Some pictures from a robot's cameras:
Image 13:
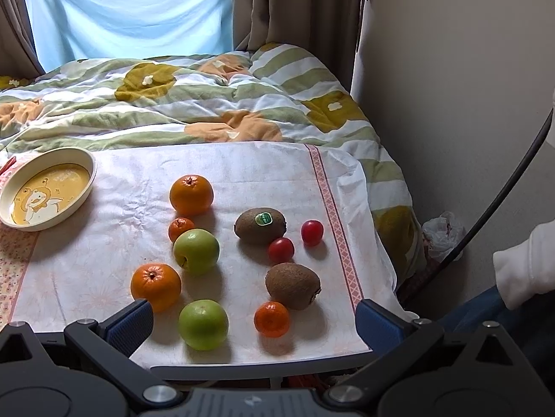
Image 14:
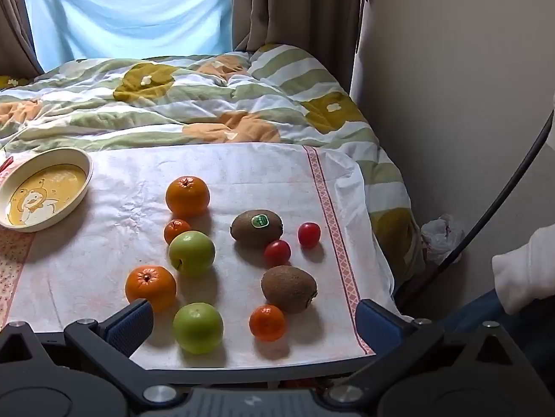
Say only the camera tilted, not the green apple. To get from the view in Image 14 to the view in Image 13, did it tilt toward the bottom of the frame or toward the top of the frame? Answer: toward the bottom of the frame
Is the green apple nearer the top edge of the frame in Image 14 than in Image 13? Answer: no
